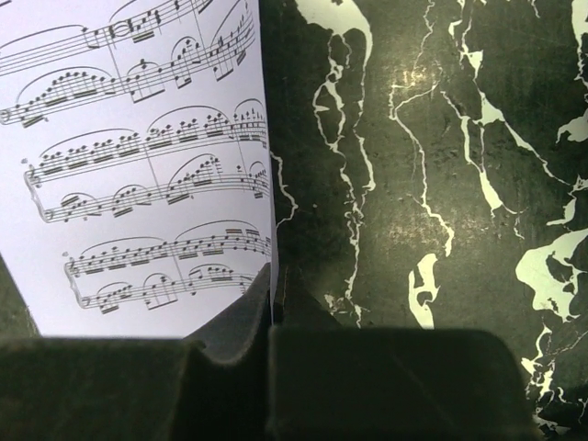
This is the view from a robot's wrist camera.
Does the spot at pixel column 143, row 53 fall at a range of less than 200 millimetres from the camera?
Yes
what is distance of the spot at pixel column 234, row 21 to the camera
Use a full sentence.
The estimated depth of the spot at pixel column 234, row 21 from the camera is 149 millimetres.
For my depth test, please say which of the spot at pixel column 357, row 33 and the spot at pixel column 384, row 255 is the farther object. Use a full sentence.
Ranking the spot at pixel column 357, row 33 and the spot at pixel column 384, row 255 by depth, the farther comes out as the spot at pixel column 384, row 255.
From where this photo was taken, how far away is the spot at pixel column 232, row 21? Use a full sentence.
The spot at pixel column 232, row 21 appears at a camera distance of 149 millimetres.
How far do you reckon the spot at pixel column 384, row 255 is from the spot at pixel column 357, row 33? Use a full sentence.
Measured in 3D, the distance from the spot at pixel column 384, row 255 to the spot at pixel column 357, row 33 is 89 millimetres.
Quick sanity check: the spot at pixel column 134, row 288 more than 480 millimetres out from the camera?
No
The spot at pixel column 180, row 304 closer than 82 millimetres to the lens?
No
